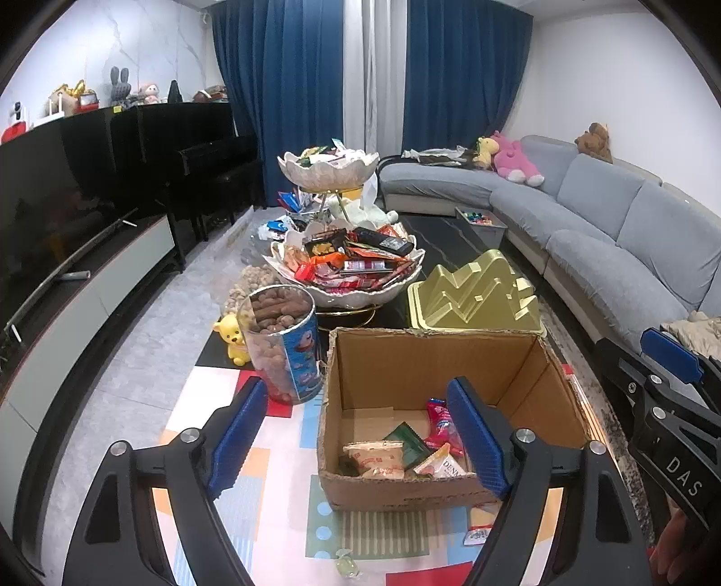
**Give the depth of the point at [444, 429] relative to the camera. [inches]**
11.7 in

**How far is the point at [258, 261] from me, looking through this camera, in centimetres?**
48.7 cm

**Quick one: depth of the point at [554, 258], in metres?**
0.994 m

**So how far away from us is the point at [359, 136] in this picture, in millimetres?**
2099 mm

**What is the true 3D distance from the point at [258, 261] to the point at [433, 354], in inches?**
14.1 in

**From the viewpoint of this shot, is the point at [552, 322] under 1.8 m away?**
Yes

